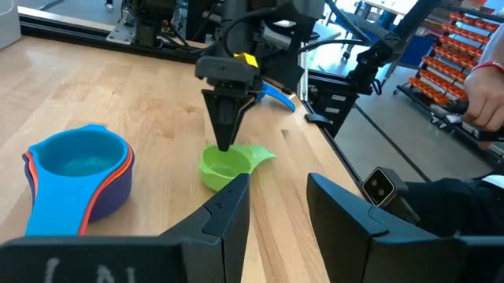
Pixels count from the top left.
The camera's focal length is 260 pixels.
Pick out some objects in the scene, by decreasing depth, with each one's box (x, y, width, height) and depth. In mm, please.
1. blue bin: [399, 35, 39, 31], 3670 mm
2. blue plastic handle: [25, 125, 103, 112], 251 mm

